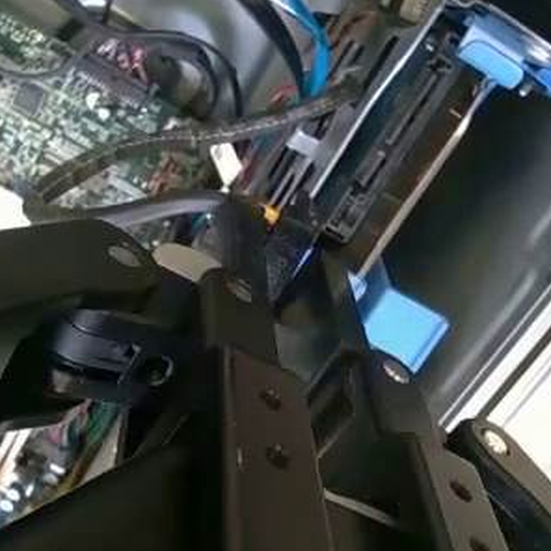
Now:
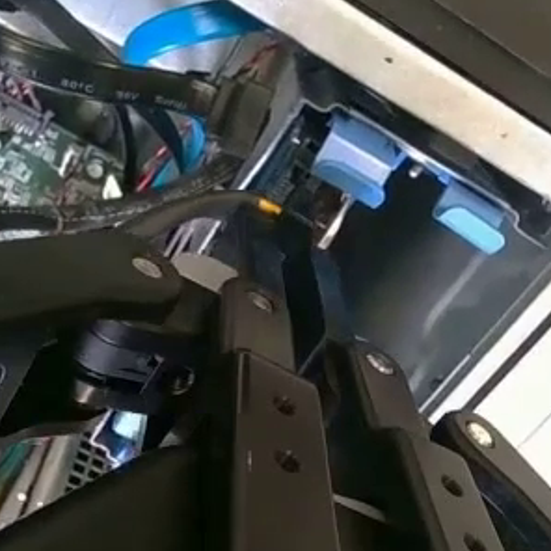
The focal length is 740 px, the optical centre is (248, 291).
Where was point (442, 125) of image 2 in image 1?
out of view
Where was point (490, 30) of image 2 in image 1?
out of view
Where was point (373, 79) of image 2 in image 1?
out of view
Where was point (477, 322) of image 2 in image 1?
out of view
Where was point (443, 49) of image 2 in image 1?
out of view
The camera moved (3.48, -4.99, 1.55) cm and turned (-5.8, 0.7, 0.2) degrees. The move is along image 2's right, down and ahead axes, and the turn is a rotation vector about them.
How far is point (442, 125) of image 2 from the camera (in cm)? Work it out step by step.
Same point in image 1: out of view, so can't triangulate
Depth by eye ≈ 14.4 cm
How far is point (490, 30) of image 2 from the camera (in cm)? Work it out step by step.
Same point in image 1: out of view, so can't triangulate
Depth by eye ≈ 13.4 cm
